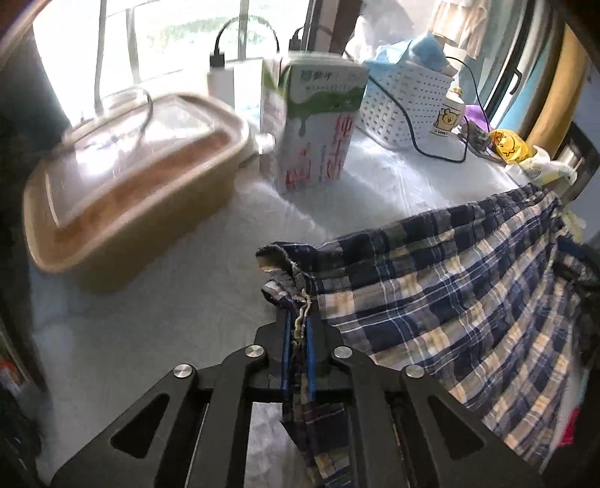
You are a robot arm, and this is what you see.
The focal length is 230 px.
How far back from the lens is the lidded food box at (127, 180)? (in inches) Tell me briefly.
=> Along the camera's viewing axis, the lidded food box at (127, 180) is 3.9 in out.
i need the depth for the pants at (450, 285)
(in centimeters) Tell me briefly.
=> In camera coordinates, the pants at (450, 285) has a depth of 13.2 cm.
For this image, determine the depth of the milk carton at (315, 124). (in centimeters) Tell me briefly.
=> The milk carton at (315, 124) lies at roughly 14.6 cm from the camera.
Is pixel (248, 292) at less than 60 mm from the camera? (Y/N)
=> N
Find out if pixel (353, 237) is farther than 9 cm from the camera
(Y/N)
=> Y
